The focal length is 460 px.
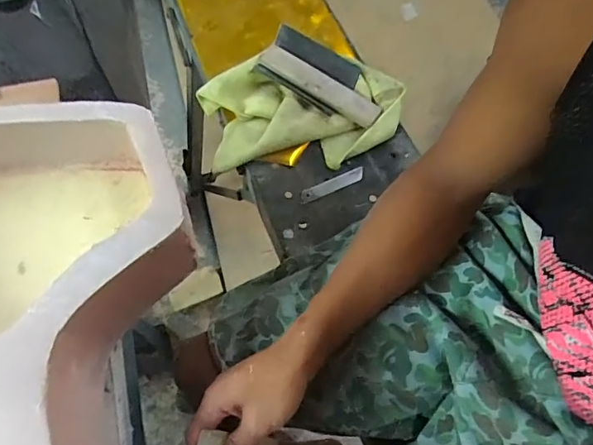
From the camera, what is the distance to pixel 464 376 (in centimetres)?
43.1

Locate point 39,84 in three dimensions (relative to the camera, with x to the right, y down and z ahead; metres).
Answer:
(-0.368, -0.197, 0.659)

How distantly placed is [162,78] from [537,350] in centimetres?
150.7

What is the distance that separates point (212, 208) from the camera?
138.2cm

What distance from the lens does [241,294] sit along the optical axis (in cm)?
59.5

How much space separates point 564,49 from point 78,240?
0.470 m

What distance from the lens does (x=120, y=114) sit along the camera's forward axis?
1.550ft

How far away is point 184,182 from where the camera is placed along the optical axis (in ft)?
4.572

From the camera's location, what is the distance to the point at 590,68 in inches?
9.93

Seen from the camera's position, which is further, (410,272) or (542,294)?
(410,272)

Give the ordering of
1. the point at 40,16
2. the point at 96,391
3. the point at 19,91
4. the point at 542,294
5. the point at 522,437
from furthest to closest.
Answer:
the point at 40,16, the point at 19,91, the point at 96,391, the point at 522,437, the point at 542,294

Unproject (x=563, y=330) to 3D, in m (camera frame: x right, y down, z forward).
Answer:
(0.205, 0.083, 0.358)

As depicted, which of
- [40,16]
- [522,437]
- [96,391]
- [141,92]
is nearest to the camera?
[522,437]

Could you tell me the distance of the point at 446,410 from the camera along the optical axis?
0.471 m

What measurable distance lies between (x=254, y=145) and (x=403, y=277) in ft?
0.999

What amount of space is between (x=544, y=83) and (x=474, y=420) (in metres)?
0.305

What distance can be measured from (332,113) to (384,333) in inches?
13.72

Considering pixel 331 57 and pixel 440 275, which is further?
pixel 331 57

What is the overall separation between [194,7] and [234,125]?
338 mm

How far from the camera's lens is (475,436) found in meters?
0.434

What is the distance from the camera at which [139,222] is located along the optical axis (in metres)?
0.423

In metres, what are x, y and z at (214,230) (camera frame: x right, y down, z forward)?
(-0.253, 0.024, 1.433)

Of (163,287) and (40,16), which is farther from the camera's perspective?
(40,16)
